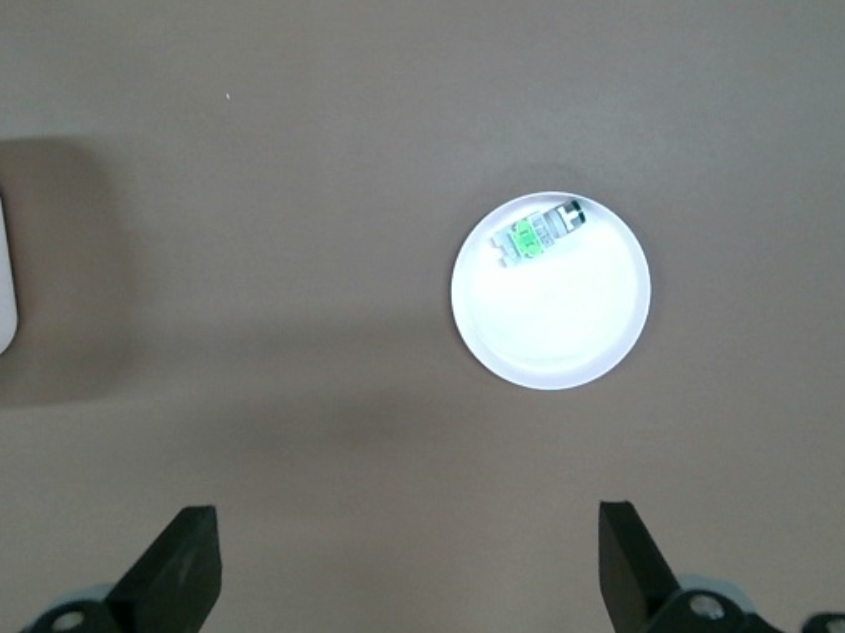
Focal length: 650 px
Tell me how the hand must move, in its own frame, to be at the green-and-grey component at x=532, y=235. right: 8.7 cm, up: 5.2 cm, forward: 42.4 cm
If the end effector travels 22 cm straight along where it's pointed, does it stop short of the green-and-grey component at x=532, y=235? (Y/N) Y
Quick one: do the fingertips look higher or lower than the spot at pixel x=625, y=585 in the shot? higher
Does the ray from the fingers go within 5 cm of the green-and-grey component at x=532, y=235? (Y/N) N
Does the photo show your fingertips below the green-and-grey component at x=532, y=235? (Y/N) Y
